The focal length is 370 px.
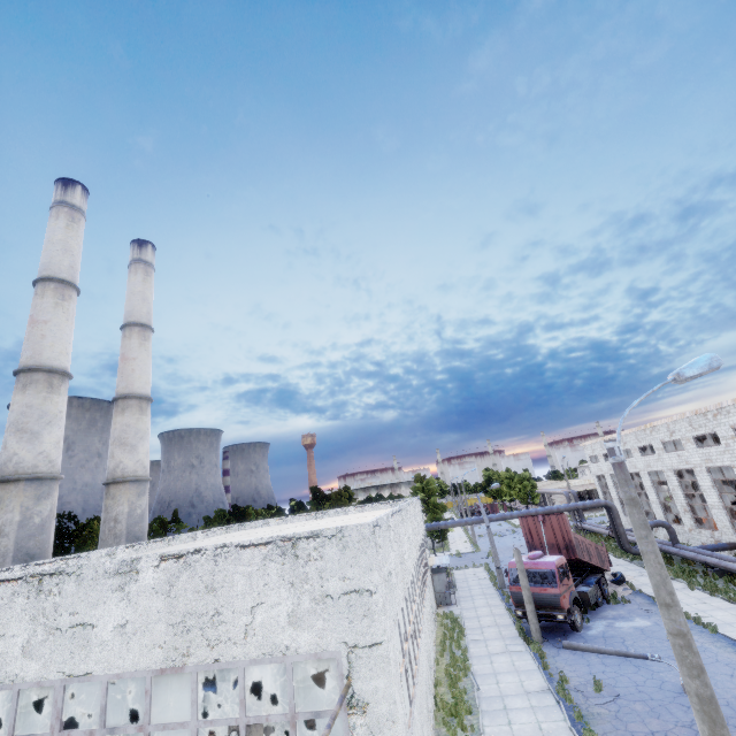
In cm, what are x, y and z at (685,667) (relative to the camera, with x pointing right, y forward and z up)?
(522, 605, -492)

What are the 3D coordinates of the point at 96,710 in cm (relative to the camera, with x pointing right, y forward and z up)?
(-1062, 1437, -1336)

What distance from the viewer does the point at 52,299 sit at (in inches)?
912

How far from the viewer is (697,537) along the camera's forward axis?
32.7m

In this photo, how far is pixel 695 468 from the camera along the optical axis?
31266 mm

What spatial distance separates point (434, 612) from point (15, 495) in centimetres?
2531

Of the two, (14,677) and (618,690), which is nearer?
(14,677)

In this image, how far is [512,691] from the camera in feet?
51.4

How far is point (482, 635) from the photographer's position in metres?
21.7

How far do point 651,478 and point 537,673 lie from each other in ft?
100

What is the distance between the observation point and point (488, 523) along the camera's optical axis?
32500mm

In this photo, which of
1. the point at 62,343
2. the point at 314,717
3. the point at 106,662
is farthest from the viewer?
the point at 62,343

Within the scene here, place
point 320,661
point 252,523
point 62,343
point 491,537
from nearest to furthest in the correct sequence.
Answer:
1. point 320,661
2. point 62,343
3. point 491,537
4. point 252,523

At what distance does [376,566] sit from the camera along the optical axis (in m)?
9.49

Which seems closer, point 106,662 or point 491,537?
point 106,662

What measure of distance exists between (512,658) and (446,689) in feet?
13.6

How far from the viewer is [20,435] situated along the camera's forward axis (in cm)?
2002

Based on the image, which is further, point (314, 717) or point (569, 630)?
point (569, 630)

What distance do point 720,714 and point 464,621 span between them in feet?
71.5

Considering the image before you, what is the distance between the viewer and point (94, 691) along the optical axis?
14.8m

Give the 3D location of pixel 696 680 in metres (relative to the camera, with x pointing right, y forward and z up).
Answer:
(5.30, 5.95, -5.04)

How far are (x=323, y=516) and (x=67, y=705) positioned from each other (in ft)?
72.6

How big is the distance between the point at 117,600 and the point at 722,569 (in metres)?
34.1
